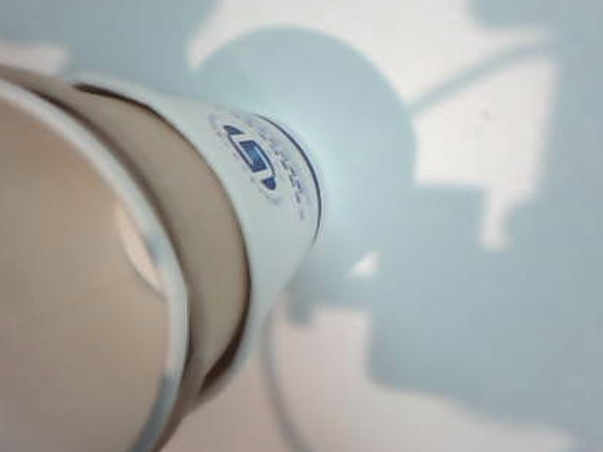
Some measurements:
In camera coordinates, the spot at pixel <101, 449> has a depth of 0.124 m.
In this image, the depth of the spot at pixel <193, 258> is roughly 0.097 m.
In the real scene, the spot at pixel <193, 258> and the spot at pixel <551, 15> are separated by 0.128 m, point to point.
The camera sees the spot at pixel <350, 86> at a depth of 0.196 m.
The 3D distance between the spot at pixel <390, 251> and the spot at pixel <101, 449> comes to 0.106 m.
